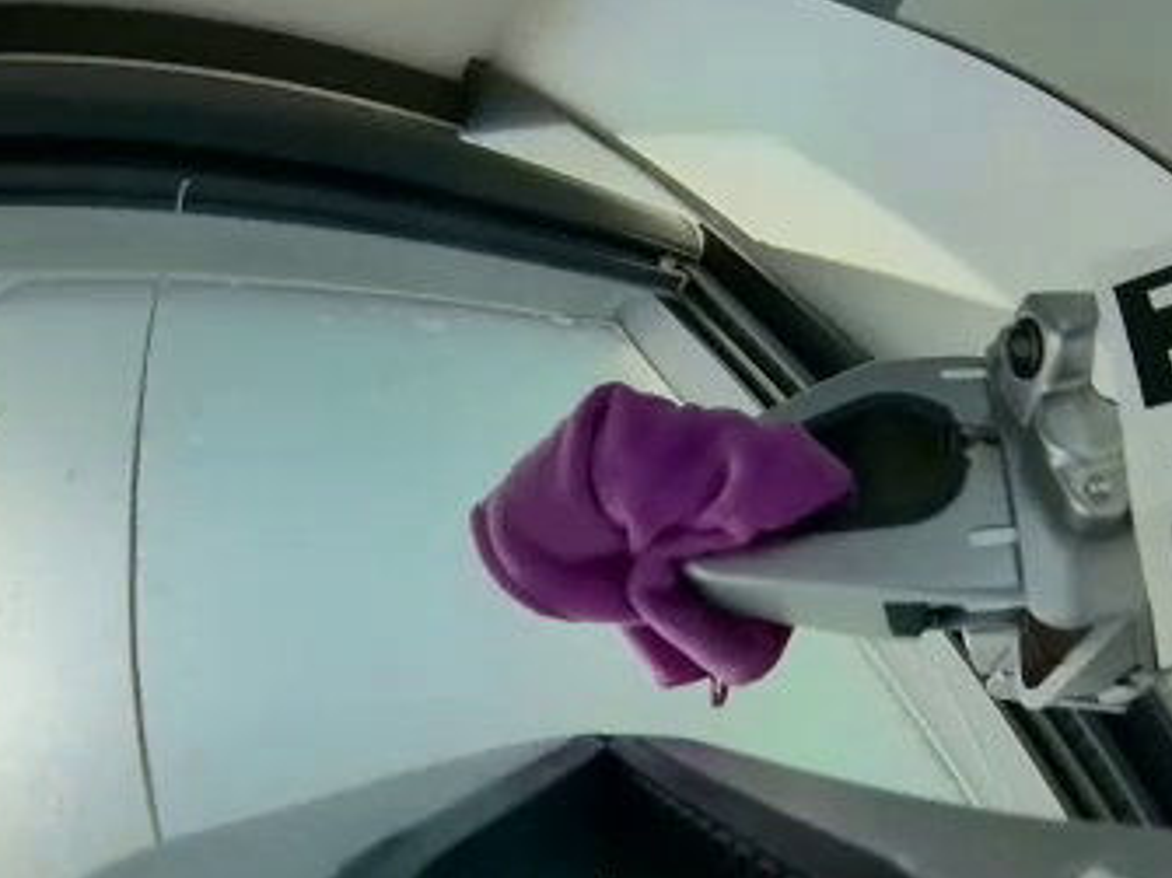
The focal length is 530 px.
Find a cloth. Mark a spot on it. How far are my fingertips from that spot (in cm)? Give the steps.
Where the fingertips would meet: pixel (638, 718), depth: about 11.0 cm
Cloth: pixel (648, 526), depth: about 15.1 cm
Ahead = object depth - fingertip depth = 15.1 - 11.0 = 4.1 cm
Right of the fingertips: about 0.5 cm
Down from the fingertips: about -3.9 cm
Total distance = sqrt(ahead^2 + right^2 + down^2) = sqrt(4.1^2 + 0.5^2 + (-3.9)^2) = 5.7 cm
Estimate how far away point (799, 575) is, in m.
0.139
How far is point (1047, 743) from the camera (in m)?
0.240
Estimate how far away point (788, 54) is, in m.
0.415
